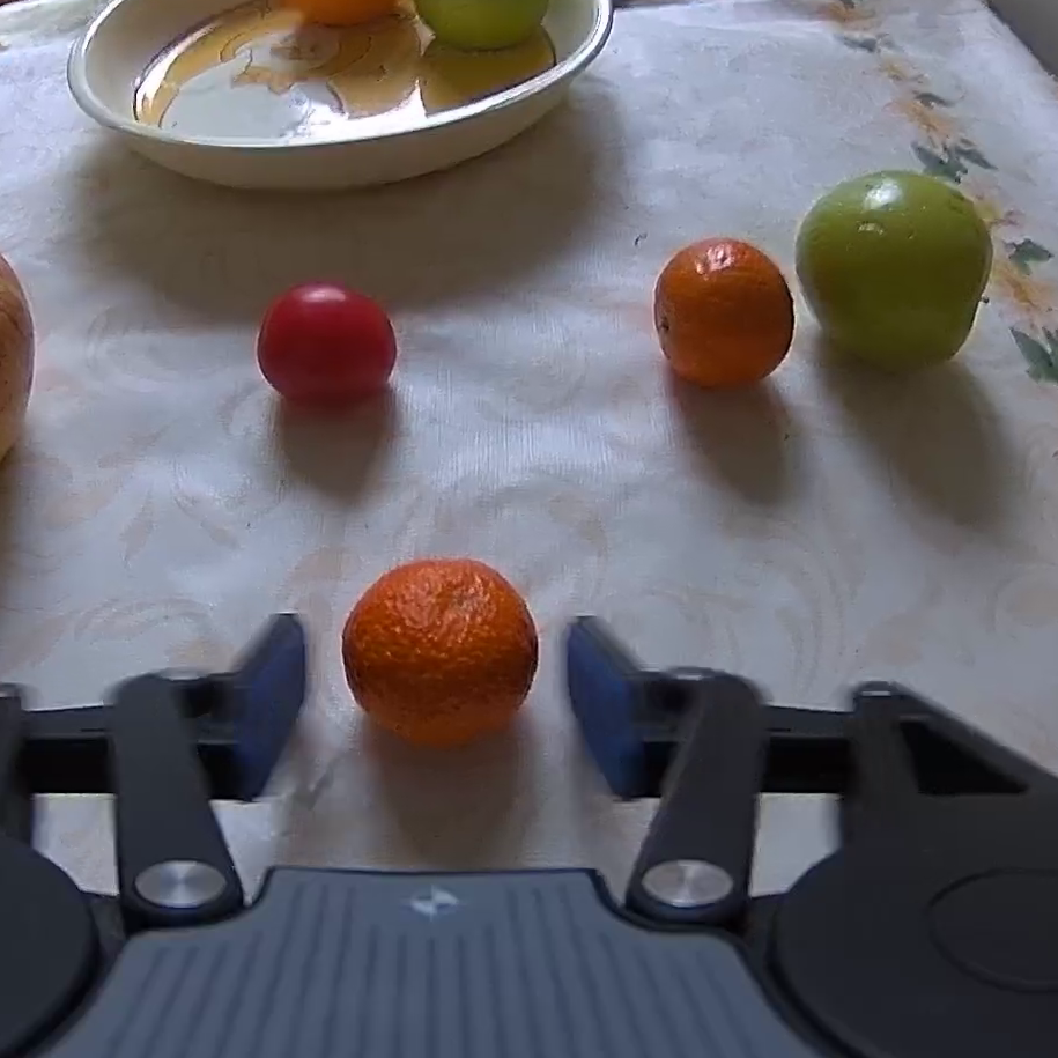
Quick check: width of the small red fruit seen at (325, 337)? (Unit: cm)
3.2 cm.

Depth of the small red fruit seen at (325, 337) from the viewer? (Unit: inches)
7.7 in.

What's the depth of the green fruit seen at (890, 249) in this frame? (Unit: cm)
18.3 cm.

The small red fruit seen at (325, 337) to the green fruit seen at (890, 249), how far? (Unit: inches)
5.4 in.

